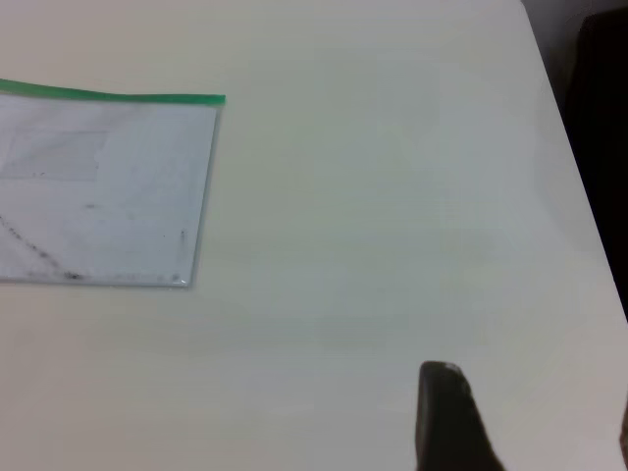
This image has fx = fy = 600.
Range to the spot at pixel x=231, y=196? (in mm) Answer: about 570 mm
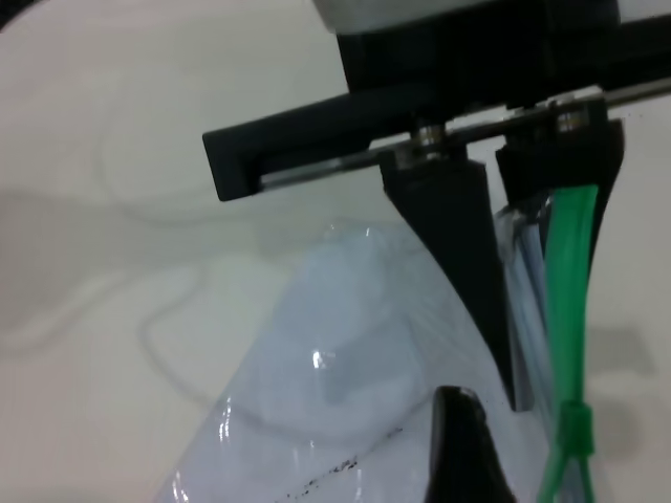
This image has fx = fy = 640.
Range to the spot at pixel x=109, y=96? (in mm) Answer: about 462 mm
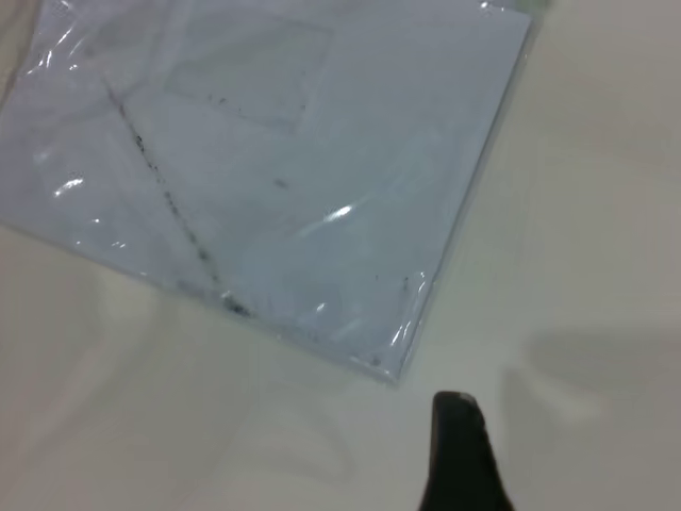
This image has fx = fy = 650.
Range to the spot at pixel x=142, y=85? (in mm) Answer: about 407 mm
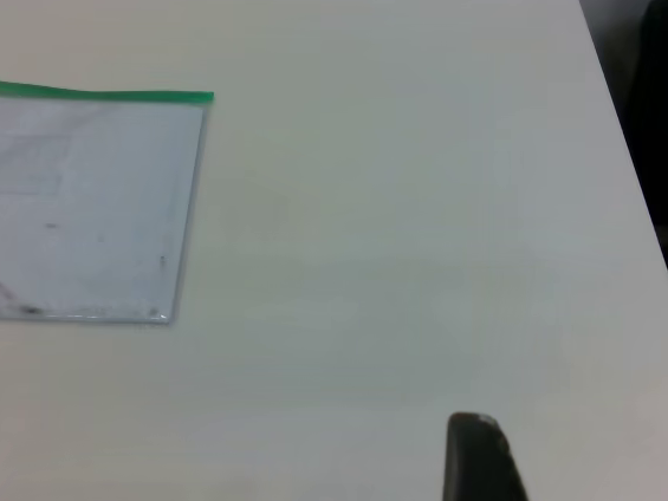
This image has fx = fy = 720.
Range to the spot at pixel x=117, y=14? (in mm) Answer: about 690 mm
